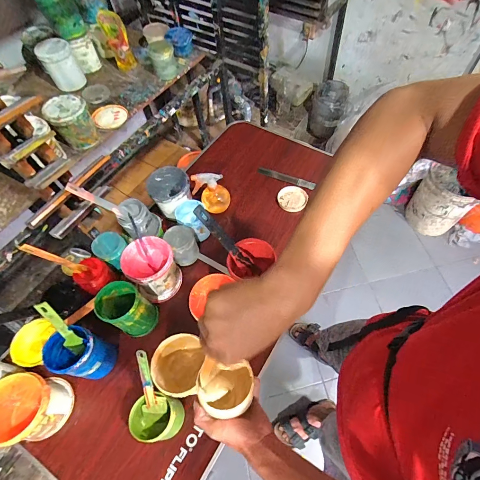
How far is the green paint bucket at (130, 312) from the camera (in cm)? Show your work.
Edges: (102, 288), (150, 333)
Actual span ≈ 16.7 cm
Span in pixels = √((150 - 102)² + (333 - 288)²) = 66 px
Focal length ≈ 290 px
Distance from the camera = focal length · actual span / span in pixels = 290 · 16.7 / 66 = 73.4 cm
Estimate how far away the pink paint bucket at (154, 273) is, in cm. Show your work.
Edges: (129, 243), (177, 292)
Actual span ≈ 19.1 cm
Span in pixels = √((177 - 129)² + (292 - 243)²) = 69 px
Distance from the camera = focal length · actual span / span in pixels = 290 · 19.1 / 69 = 80.3 cm
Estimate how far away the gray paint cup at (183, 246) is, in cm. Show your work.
Edges: (173, 225), (193, 264)
Actual span ≈ 12.6 cm
Span in pixels = √((193 - 173)² + (264 - 225)²) = 44 px
Distance from the camera = focal length · actual span / span in pixels = 290 · 12.6 / 44 = 83.0 cm
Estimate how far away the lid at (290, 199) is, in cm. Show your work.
Edges: (276, 199), (308, 199)
Actual span ≈ 10.8 cm
Span in pixels = 308 - 276 = 32 px
Distance from the camera = focal length · actual span / span in pixels = 290 · 10.8 / 32 = 97.9 cm
